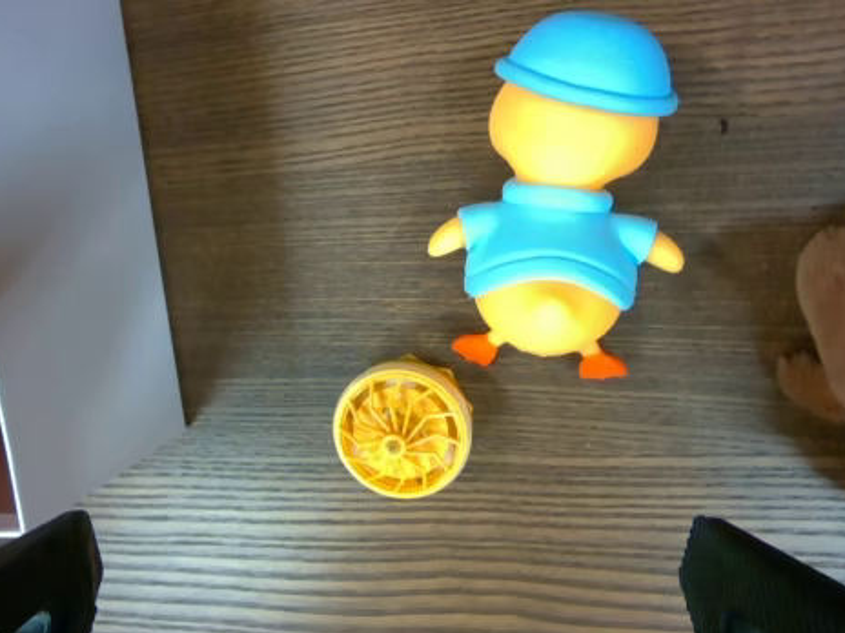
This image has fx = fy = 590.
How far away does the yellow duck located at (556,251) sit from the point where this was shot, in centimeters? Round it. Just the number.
17
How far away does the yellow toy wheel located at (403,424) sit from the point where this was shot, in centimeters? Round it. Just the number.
22
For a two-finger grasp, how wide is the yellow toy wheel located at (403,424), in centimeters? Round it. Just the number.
5
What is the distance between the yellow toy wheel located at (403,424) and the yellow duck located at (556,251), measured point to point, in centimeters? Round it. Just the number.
8
